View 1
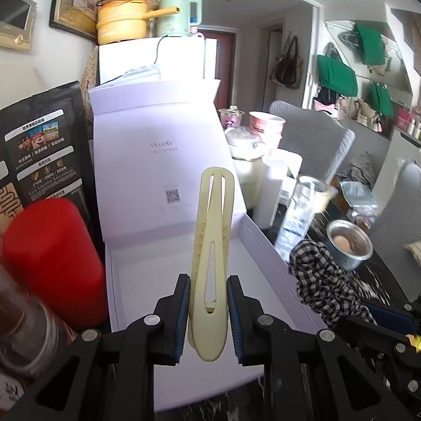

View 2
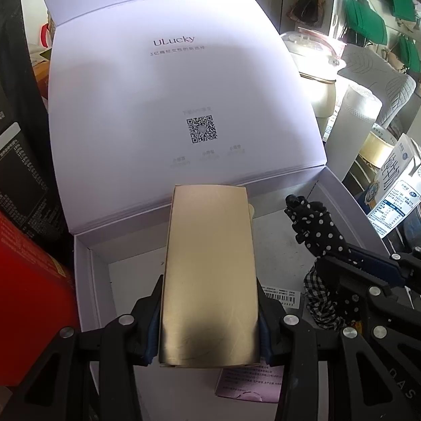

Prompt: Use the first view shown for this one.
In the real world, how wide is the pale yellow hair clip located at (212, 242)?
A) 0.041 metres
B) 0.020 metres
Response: B)

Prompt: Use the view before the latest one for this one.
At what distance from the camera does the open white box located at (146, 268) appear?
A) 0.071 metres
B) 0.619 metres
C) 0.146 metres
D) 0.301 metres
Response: D)

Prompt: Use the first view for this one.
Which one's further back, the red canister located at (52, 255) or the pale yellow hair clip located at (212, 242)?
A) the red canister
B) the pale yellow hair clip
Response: A)

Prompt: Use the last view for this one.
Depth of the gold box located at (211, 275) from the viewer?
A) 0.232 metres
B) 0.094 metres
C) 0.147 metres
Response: B)

